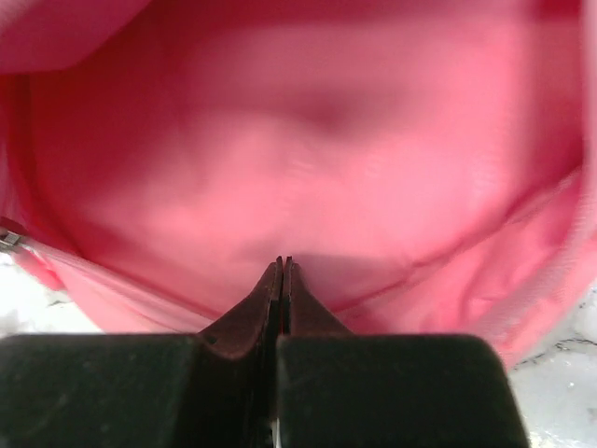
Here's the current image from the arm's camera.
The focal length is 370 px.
Q: Tell me the distance between the camera and point (135, 126). I need it in cm. Just the number.
A: 19.8
Q: From the camera's point of view, is point (160, 197) more than 34 centimetres away? (yes/no)
A: no
Q: What's the depth to point (212, 105) in cm? Just the number.
A: 19.0
Q: Less than 30 centimetres between the lens and point (539, 388)? (yes/no)
A: yes
